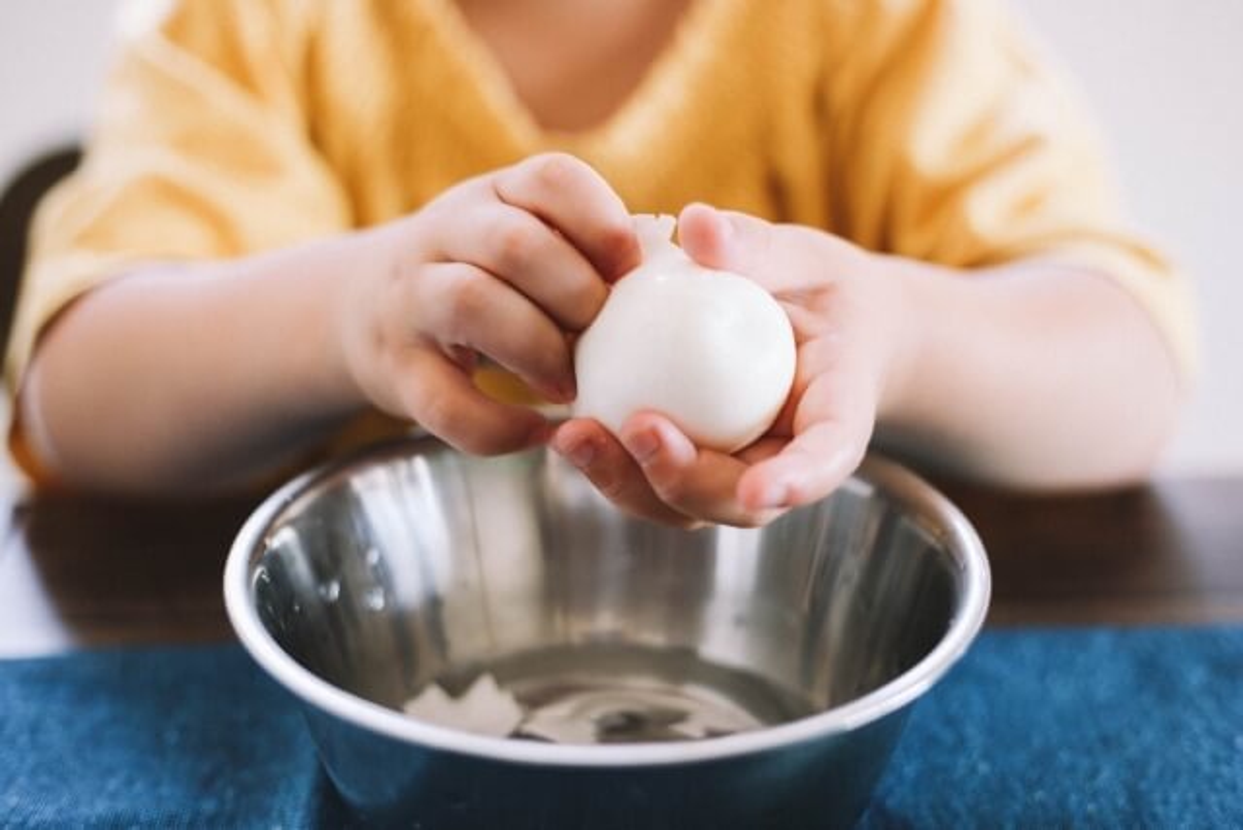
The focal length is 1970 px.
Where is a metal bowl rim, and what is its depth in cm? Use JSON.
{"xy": [614, 753], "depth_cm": 39.6}
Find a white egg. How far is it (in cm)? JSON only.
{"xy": [686, 348], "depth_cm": 43.7}
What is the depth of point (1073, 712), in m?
0.526
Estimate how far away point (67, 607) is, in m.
0.577
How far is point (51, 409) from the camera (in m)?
0.656
